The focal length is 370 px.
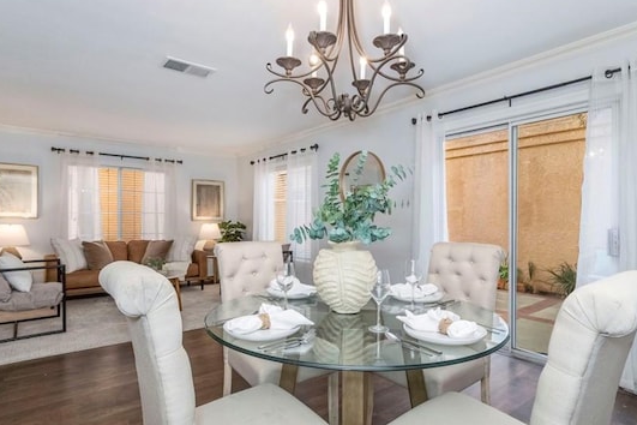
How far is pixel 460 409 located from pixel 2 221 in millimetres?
6179

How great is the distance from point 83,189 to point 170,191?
1281 millimetres

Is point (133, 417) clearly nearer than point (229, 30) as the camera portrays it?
Yes

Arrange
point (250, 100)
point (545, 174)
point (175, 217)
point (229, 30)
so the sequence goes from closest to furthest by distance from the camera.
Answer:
point (229, 30) → point (545, 174) → point (250, 100) → point (175, 217)

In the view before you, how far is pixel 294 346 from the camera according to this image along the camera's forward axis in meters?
1.30

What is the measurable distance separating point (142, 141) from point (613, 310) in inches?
256

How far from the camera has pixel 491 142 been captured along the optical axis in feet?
11.1

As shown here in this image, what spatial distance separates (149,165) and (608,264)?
20.5 feet

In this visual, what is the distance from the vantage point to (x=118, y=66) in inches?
123

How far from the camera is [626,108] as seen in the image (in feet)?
7.87

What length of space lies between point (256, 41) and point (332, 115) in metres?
0.83

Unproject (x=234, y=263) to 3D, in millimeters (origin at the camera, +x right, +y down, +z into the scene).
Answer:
(-525, 320, 2289)

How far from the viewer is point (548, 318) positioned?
3048 millimetres

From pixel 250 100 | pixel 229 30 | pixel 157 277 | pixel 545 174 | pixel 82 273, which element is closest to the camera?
pixel 157 277

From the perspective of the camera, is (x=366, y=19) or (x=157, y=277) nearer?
(x=157, y=277)

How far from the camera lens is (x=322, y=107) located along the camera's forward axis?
440 centimetres

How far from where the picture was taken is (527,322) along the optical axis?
3121 mm

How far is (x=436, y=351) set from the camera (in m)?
1.26

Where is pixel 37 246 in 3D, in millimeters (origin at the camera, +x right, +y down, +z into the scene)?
(-4060, 498, 5302)

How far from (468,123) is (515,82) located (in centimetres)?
48

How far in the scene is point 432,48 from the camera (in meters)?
2.78

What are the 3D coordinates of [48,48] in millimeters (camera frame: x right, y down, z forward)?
(-2022, -1225, 2779)

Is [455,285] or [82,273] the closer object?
[455,285]
